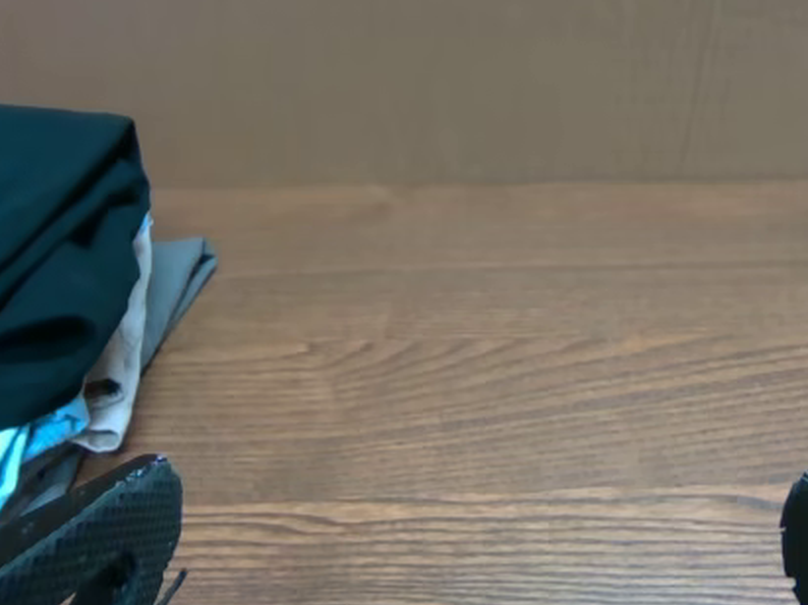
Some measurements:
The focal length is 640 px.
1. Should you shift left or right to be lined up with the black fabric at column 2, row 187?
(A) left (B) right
A
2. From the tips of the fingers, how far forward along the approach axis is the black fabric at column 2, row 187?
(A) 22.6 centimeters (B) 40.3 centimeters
A
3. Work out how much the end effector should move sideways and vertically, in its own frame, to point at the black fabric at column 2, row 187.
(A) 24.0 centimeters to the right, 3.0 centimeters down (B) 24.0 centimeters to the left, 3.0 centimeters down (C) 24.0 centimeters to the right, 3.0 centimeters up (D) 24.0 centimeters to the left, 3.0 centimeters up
B
